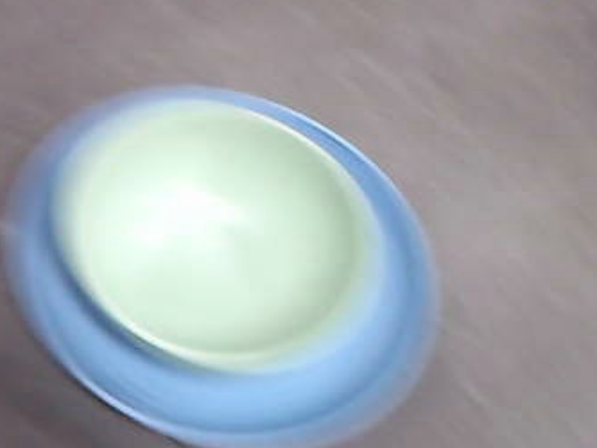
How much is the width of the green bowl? 14.7 centimeters.
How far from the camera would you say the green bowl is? 42.1 centimeters.
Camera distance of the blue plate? 39.2 centimeters.
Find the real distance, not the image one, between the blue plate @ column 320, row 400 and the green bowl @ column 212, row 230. 10.7 centimeters.
